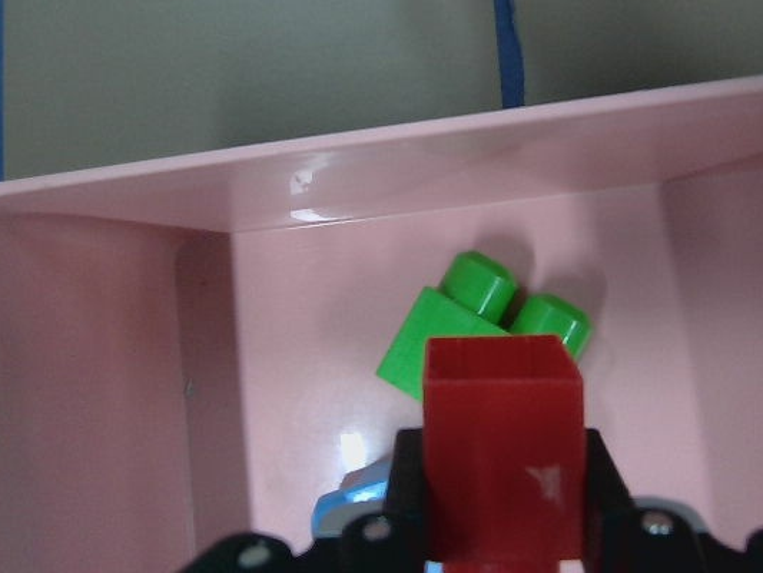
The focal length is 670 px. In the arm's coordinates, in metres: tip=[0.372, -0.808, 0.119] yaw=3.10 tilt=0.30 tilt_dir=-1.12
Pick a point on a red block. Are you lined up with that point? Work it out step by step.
Red block: pixel (504, 423)
Spot straight below the gripper: (497, 468)
Error right in the image ≈ 0.004 m
Error up in the image ≈ 0.015 m
Image right, in the arm's axes = (cos(yaw), sin(yaw)) = (cos(3.10), sin(3.10)) = (-0.999, 0.042)
Image up, in the arm's axes = (-sin(yaw), cos(yaw)) = (-0.042, -0.999)
Move = error right × image right + error up × image up = 0.004 × (-0.999, 0.042) + 0.015 × (-0.042, -0.999) = (-0.005, -0.015) m
New position = tip + move = (0.372, -0.808) + (-0.005, -0.015) = (0.367, -0.823) m
Length of the move = √((-0.005)² + (-0.015)²) = 0.016 m
Lined up (within 0.02 m)? 0.016 < 0.02, so yes
